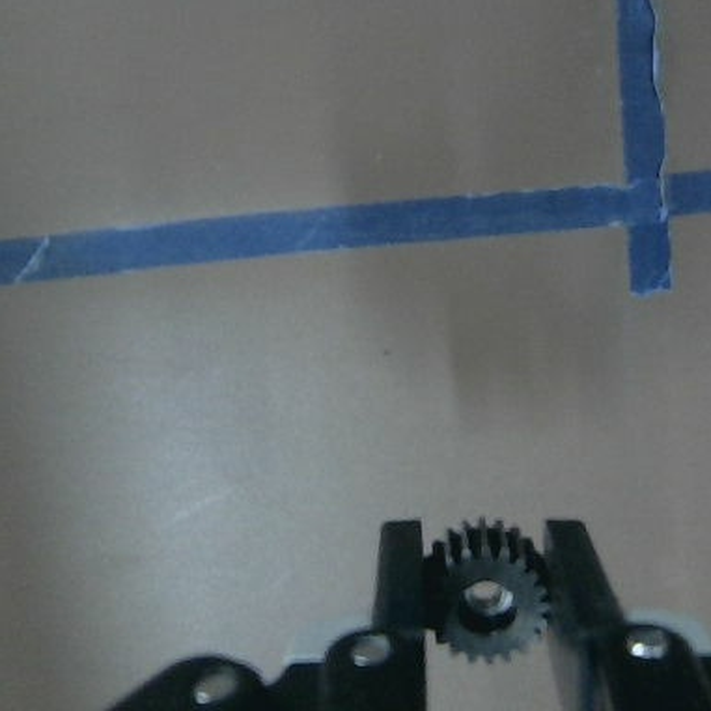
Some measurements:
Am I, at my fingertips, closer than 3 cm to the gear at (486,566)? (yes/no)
yes
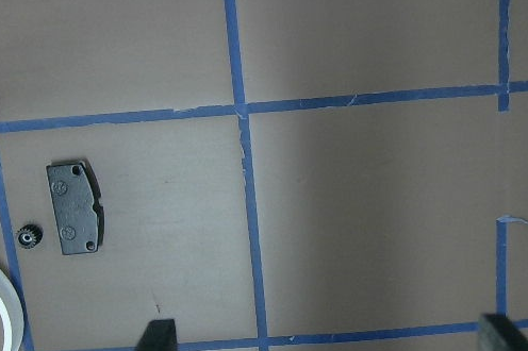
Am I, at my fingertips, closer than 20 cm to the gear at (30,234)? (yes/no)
no
